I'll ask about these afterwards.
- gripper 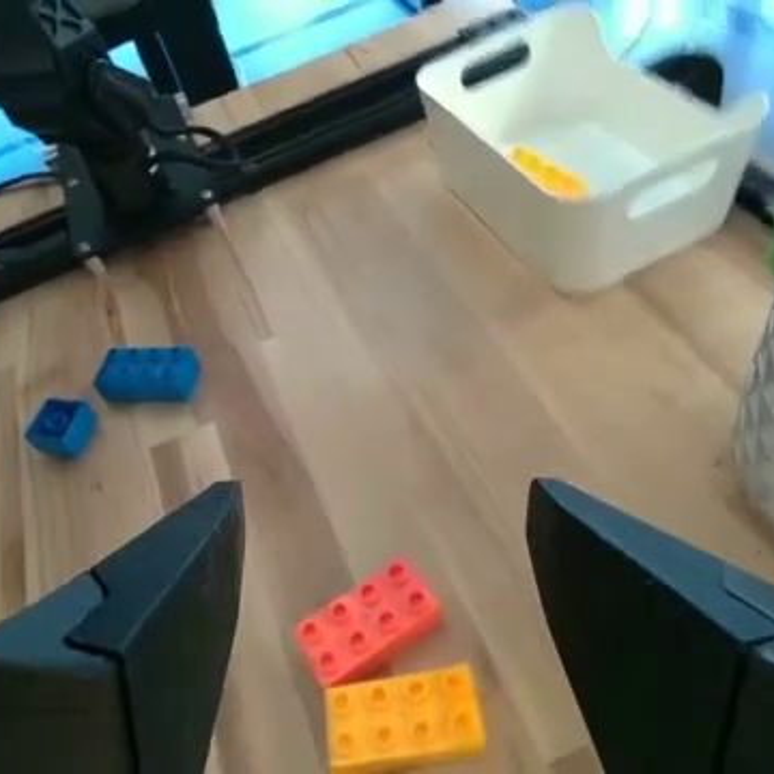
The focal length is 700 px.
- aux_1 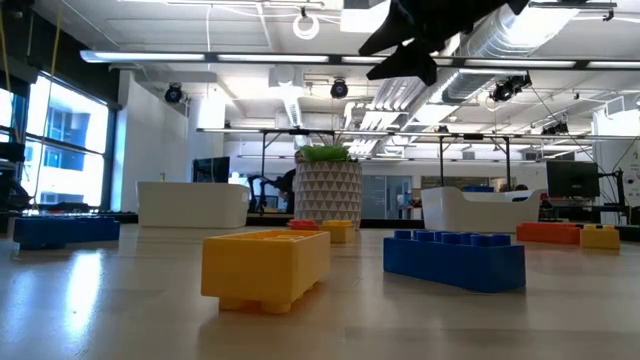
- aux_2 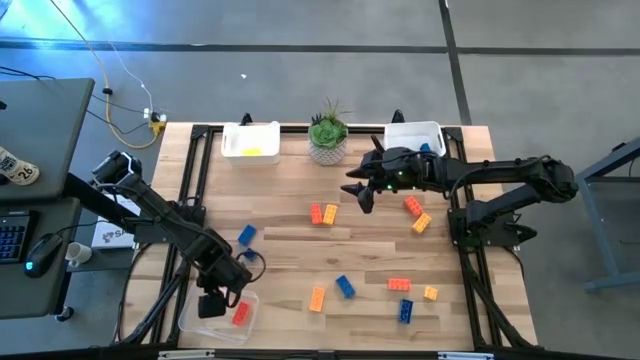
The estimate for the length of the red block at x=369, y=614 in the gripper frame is 0.064 meters.
